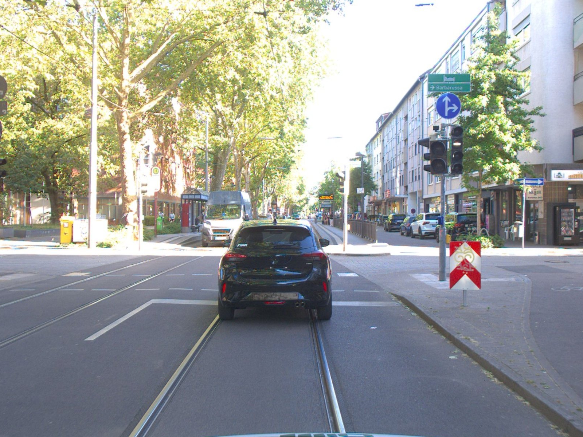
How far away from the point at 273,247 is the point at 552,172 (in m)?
23.2

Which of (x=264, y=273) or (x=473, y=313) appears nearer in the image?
(x=264, y=273)

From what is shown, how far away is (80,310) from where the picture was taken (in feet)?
31.2

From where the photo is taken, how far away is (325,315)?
27.7 ft

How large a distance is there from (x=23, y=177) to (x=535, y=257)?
32.8 metres

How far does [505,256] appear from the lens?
20637mm

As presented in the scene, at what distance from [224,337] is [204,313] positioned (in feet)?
6.05

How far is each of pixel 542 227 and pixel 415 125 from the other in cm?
3817

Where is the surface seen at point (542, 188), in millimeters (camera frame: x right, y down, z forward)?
(12833, -1491, 30011)

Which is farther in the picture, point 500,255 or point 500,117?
point 500,117

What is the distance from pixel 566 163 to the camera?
27.7 m

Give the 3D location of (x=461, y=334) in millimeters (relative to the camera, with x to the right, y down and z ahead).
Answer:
(2072, 1356, 7185)

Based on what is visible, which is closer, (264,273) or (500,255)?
(264,273)

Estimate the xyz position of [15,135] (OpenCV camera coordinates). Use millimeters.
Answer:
(-20619, -5940, 44125)

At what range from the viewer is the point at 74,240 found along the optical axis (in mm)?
27915

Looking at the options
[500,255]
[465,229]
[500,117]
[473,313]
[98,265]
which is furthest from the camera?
[465,229]

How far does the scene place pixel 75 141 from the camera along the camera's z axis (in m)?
44.7

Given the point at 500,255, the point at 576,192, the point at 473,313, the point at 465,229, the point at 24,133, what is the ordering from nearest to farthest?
1. the point at 473,313
2. the point at 500,255
3. the point at 465,229
4. the point at 576,192
5. the point at 24,133

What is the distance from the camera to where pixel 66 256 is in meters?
22.0

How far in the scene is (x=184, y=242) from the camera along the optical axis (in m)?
29.5

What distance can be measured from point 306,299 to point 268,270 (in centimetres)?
64

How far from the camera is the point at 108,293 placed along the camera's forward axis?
1177cm

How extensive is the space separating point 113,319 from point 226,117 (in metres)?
48.0
